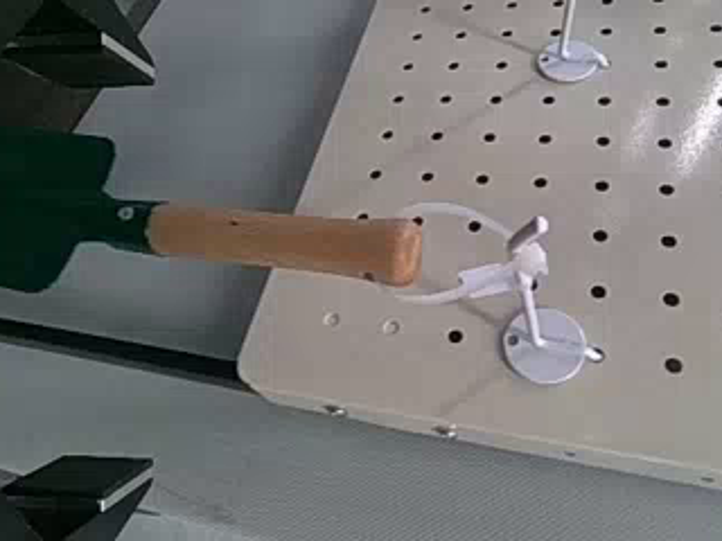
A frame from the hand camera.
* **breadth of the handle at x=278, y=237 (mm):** 16
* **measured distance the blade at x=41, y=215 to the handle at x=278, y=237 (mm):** 91
